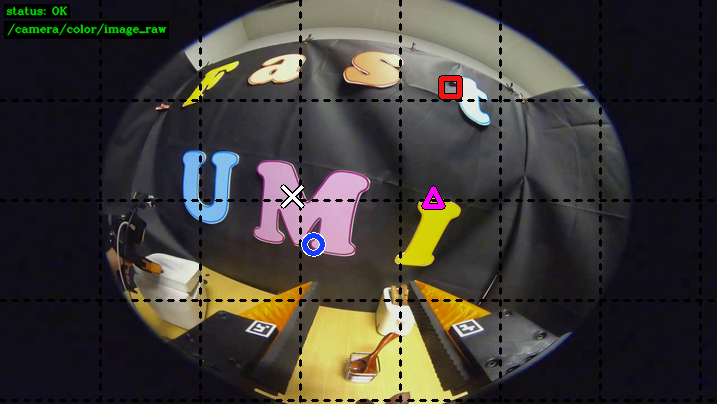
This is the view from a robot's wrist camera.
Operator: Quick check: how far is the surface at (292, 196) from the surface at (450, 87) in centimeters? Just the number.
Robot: 78.7
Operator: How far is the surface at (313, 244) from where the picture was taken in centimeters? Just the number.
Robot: 56.4
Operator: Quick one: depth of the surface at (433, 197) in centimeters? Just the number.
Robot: 56.3
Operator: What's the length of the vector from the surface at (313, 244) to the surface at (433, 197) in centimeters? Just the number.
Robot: 43.4
